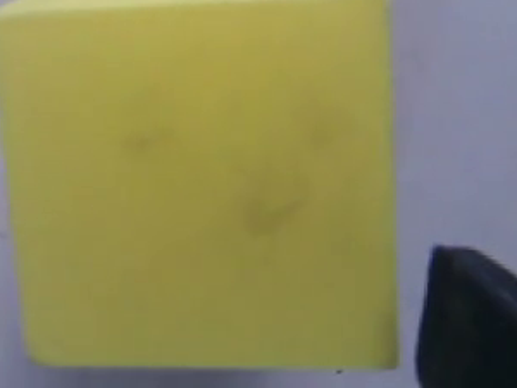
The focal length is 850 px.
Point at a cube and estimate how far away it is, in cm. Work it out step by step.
Location: (195, 109)
Edge pixels: (7, 173), (393, 158)
Size in pixels = sqrt((393 - 7)^2 + (173 - 158)^2) = 386 px
True size: about 5.7 cm
Depth = focal length * true size / size in pixels = 850 * 5.7 / 386 = 12.6 cm
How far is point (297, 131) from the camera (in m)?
0.122
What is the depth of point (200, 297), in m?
0.130
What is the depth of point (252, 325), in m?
0.130
